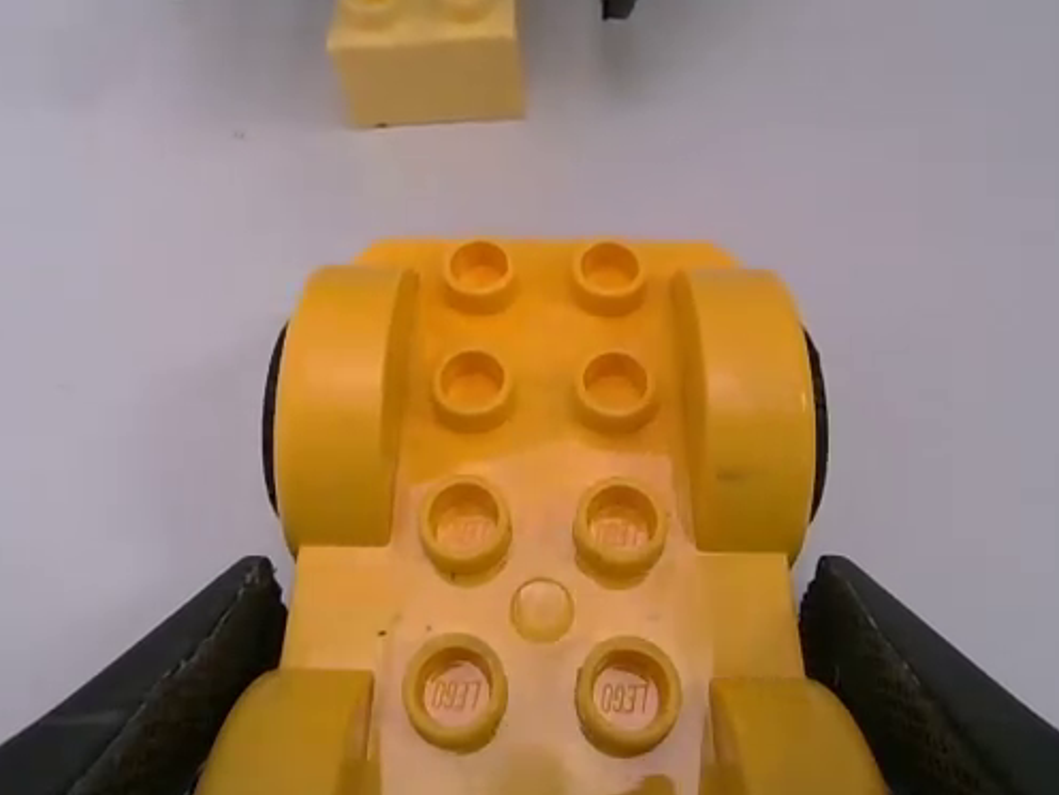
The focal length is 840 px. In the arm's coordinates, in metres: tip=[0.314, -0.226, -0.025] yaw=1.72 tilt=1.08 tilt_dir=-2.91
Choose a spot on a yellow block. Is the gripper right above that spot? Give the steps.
Yellow block: at (425, 52)
Going straight down, the gripper lands at: (530, 610)
Offset right in the picture ≈ -0.016 m
Offset up in the picture ≈ 0.092 m
Picture right, in the arm's axes = (cos(yaw), sin(yaw)) = (cos(1.72), sin(1.72)) = (-0.149, 0.989)
Picture up, in the arm's axes = (-sin(yaw), cos(yaw)) = (-0.989, -0.149)
Move = offset right × picture right + offset up × picture up = -0.016 × (-0.149, 0.989) + 0.092 × (-0.989, -0.149) = (-0.089, -0.030) m
Target = tip + move = (0.314, -0.226) + (-0.089, -0.030) = (0.225, -0.256) m
Length of the move = √((-0.089)² + (-0.030)²) = 0.094 m
Lined up (within 0.02 m)? 0.094 ≥ 0.02, so no
